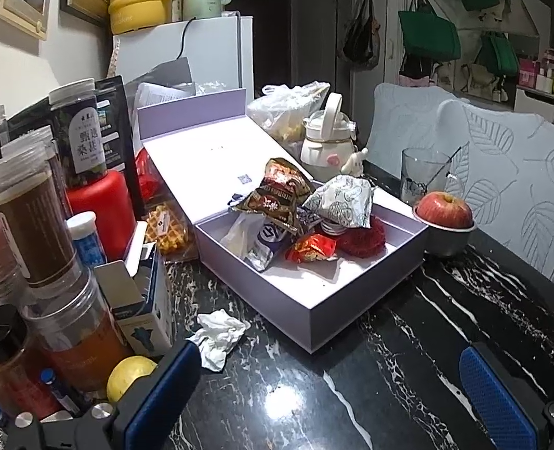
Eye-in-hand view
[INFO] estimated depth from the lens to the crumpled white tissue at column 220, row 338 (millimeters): 294
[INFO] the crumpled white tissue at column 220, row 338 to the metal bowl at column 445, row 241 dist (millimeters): 305
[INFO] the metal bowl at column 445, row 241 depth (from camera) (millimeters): 379
